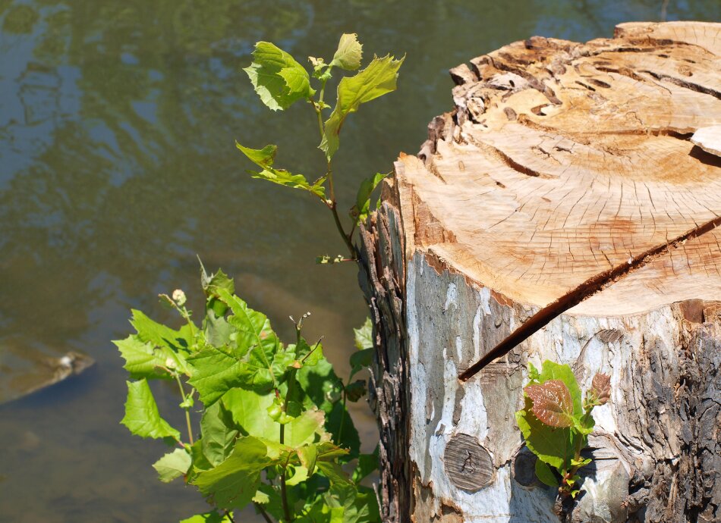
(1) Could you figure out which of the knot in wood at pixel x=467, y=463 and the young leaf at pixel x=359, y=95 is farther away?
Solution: The young leaf.
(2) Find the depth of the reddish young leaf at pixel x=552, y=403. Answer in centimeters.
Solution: 96.4 centimeters.
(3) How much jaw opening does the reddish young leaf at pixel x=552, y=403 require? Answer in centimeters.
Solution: 4.8 centimeters.
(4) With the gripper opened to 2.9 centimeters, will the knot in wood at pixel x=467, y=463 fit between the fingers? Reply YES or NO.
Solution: NO.
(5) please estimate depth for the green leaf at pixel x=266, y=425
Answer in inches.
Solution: 49.1 inches.
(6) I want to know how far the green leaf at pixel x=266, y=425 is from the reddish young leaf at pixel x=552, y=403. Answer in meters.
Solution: 0.404 meters.
